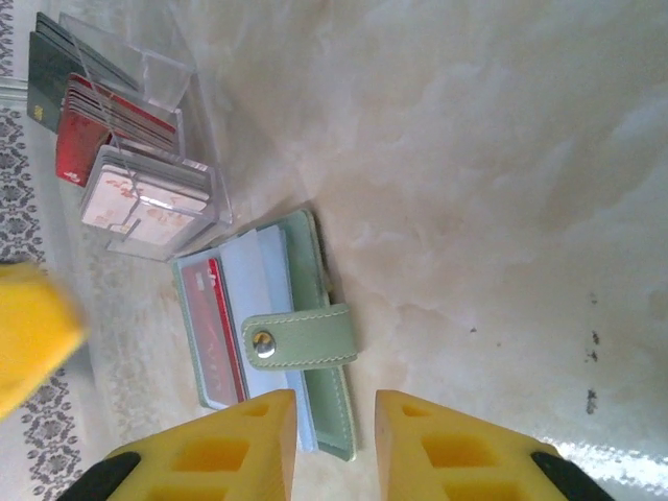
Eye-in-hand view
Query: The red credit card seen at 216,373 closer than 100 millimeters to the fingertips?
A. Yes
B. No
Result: B
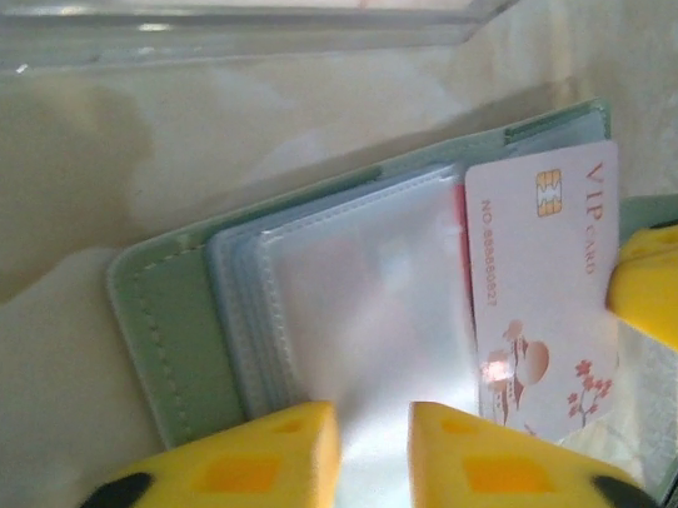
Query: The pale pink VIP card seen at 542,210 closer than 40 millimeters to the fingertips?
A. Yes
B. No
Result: B
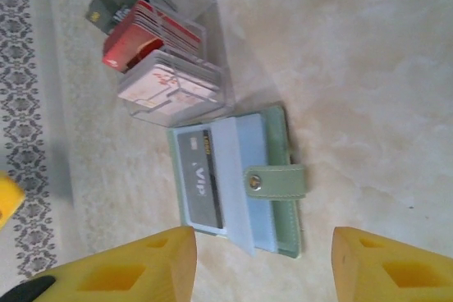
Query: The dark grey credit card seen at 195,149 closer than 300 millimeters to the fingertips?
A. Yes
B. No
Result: A
